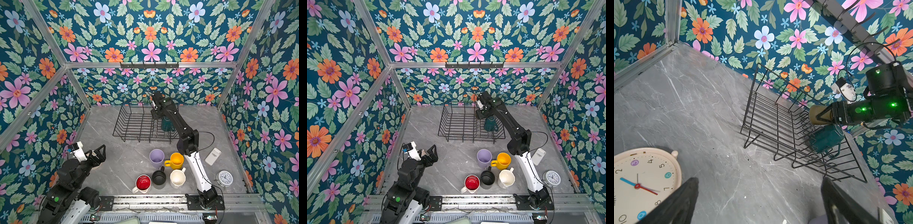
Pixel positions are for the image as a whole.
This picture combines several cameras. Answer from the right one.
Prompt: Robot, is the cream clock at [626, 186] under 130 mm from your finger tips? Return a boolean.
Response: False

